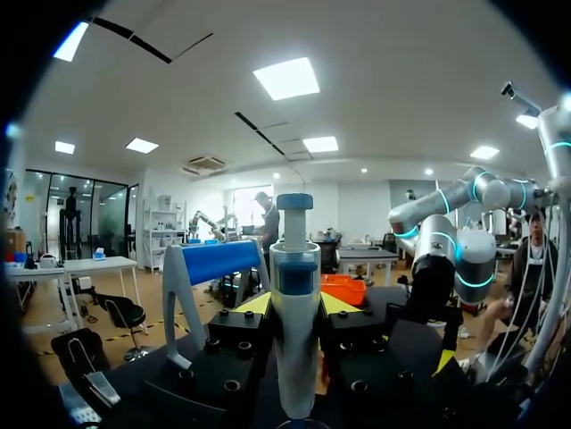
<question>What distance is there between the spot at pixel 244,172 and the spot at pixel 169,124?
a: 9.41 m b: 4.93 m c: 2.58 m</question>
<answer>c</answer>
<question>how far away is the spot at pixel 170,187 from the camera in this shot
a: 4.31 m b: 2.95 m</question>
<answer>a</answer>
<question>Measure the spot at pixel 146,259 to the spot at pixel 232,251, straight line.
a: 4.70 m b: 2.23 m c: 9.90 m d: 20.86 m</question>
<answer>a</answer>
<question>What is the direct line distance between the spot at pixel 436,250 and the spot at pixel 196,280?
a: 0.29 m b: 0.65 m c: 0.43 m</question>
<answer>c</answer>
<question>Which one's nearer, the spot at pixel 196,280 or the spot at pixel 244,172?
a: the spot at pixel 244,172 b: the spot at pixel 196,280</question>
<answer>b</answer>
